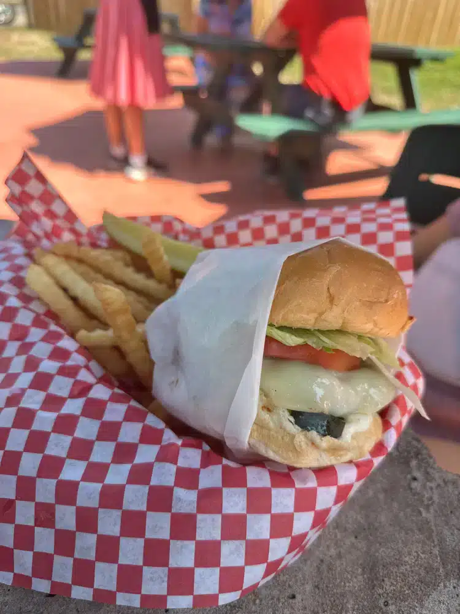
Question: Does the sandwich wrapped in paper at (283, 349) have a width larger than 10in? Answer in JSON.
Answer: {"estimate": false}

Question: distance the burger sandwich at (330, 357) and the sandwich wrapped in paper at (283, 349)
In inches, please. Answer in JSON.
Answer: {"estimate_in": 0.9}

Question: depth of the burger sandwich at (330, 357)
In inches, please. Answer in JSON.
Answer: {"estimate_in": 11.1}

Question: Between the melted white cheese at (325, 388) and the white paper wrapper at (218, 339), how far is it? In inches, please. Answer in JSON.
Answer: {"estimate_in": 2.0}

